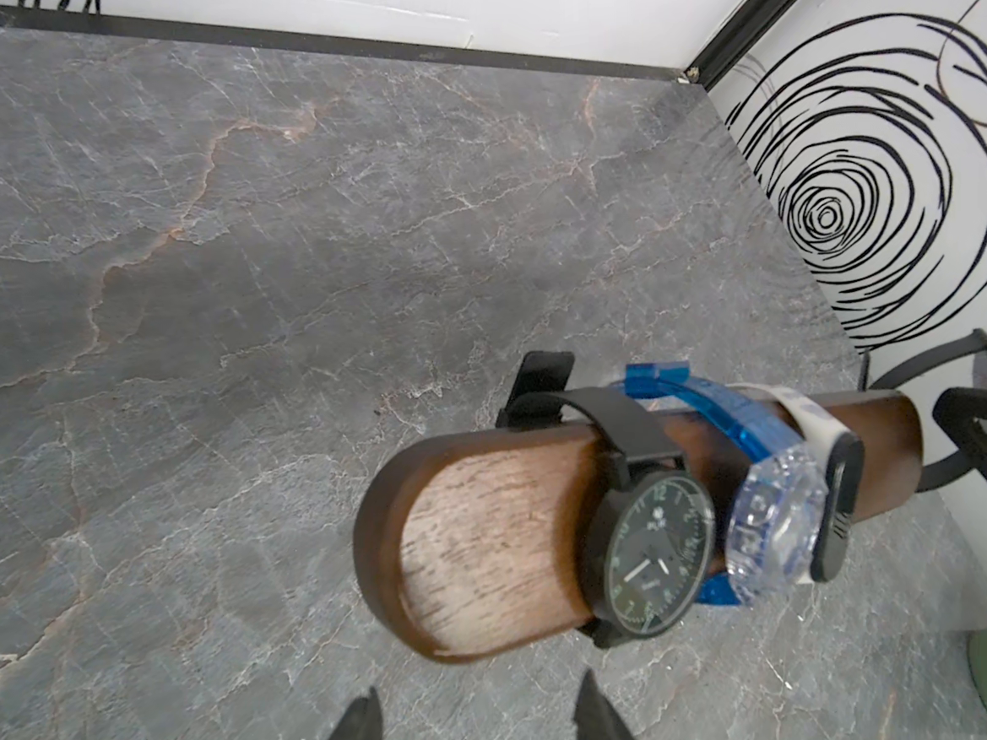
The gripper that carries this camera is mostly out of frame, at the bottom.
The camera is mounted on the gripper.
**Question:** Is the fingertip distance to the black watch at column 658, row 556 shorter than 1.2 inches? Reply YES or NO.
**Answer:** NO.

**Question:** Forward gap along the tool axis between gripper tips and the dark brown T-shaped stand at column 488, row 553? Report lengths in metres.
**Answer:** 0.033 metres.

